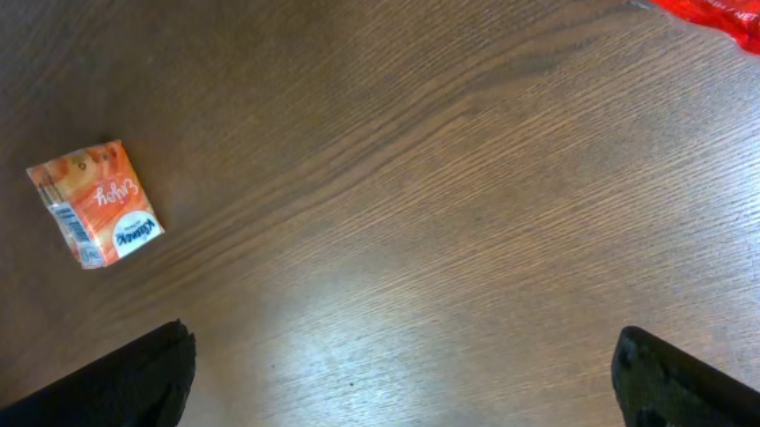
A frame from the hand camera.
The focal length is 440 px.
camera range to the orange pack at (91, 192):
0.28 m.
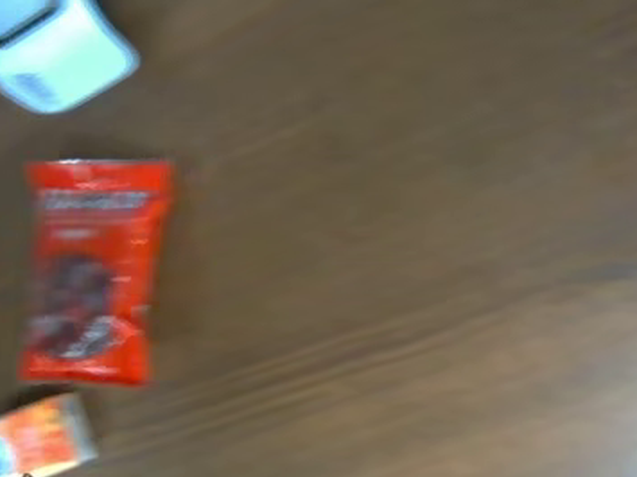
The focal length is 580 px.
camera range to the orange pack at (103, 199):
0.42 m.
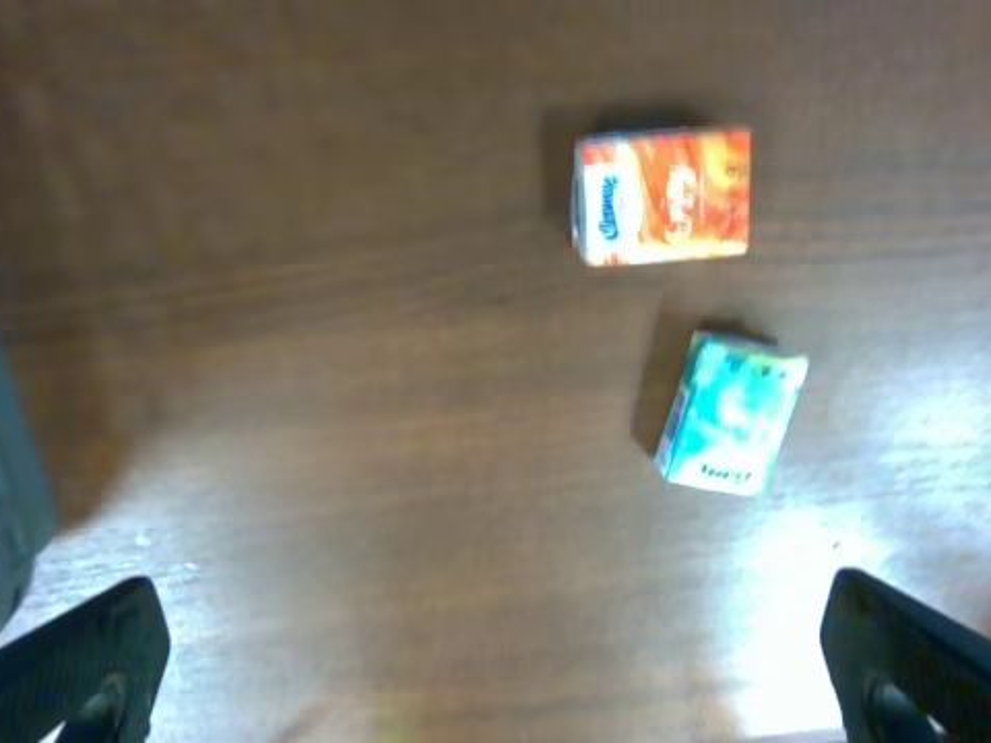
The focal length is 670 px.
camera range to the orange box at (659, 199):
0.30 m.
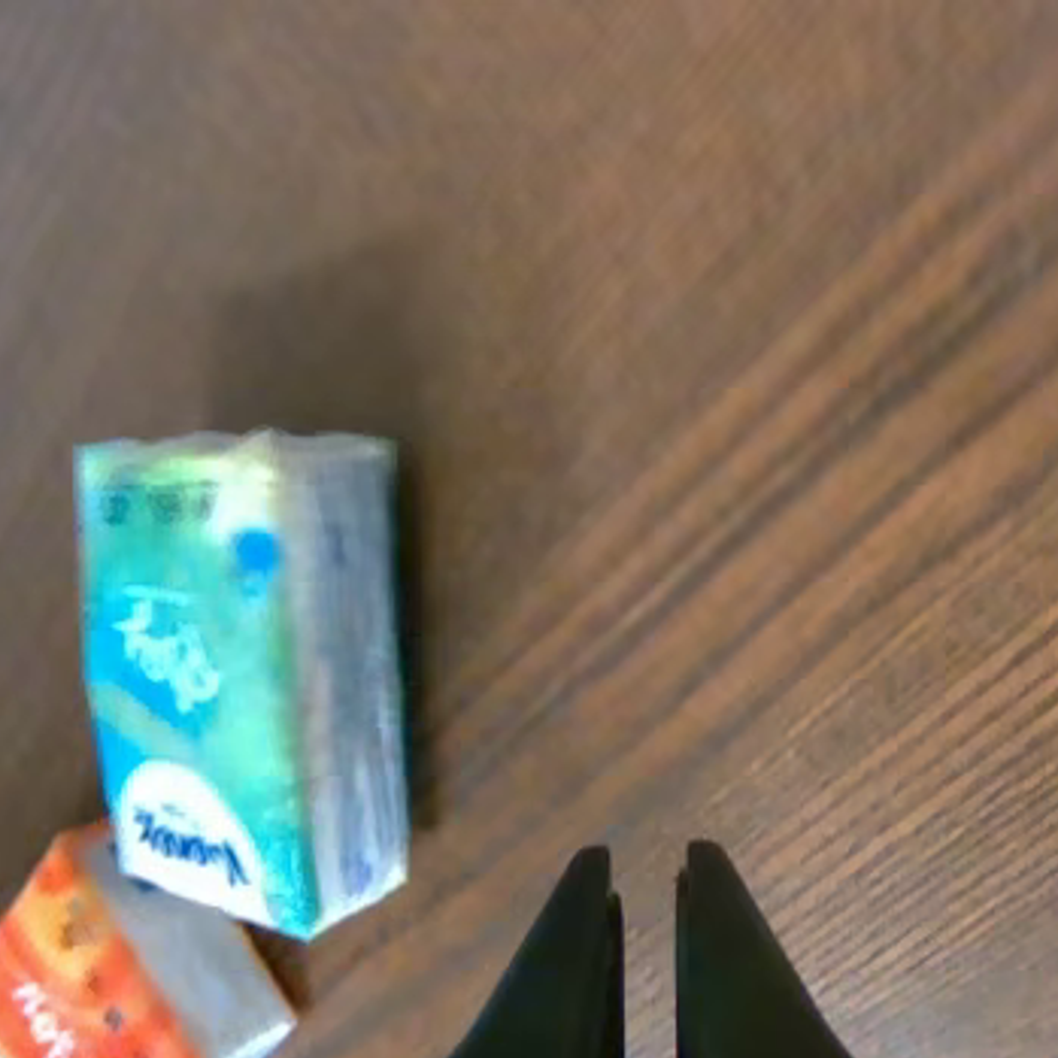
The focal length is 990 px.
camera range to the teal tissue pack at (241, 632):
0.14 m.
